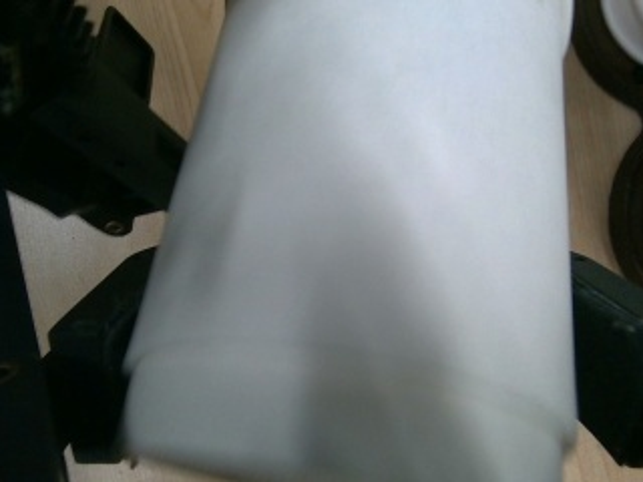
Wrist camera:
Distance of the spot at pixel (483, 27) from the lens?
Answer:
approximately 6.4 cm
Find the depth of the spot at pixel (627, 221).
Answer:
approximately 19.5 cm
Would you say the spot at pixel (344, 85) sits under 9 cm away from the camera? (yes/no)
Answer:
yes
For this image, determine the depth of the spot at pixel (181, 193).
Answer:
approximately 6.9 cm
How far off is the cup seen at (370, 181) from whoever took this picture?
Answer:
approximately 5.8 cm
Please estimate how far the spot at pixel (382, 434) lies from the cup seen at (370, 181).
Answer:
approximately 3.1 cm
